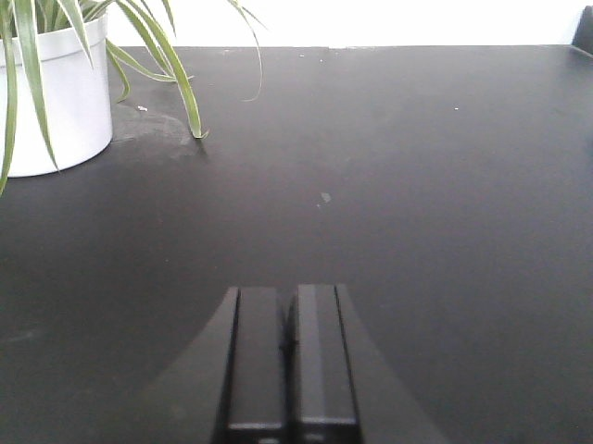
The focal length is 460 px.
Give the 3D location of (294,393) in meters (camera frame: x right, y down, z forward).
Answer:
(0.001, 0.035, 0.083)

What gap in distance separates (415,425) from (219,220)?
0.322m

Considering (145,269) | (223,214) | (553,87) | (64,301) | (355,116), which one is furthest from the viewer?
(553,87)

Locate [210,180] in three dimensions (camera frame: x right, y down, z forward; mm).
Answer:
(-75, -22, 434)

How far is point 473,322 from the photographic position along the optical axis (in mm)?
295

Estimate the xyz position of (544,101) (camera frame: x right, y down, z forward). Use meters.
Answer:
(0.337, -0.136, 0.609)

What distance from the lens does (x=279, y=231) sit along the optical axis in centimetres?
37.1

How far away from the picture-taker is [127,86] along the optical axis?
605mm

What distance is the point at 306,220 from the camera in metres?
0.383

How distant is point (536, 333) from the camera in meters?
0.288

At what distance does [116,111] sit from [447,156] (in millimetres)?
394

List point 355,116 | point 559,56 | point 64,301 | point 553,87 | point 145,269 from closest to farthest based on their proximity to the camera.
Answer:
1. point 64,301
2. point 145,269
3. point 355,116
4. point 553,87
5. point 559,56

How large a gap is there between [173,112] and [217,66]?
0.187 m

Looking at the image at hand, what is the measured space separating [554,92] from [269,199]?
0.471 m

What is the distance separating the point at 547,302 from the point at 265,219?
0.701 feet

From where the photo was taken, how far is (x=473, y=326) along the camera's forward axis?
29.2cm

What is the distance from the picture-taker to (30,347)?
0.900 ft

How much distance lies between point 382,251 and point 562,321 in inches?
4.90

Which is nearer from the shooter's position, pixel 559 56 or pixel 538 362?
pixel 538 362

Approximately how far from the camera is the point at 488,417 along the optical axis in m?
0.242

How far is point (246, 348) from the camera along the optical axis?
9.5 centimetres

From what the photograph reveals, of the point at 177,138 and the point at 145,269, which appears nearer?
the point at 145,269

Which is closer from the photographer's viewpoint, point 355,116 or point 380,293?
point 380,293
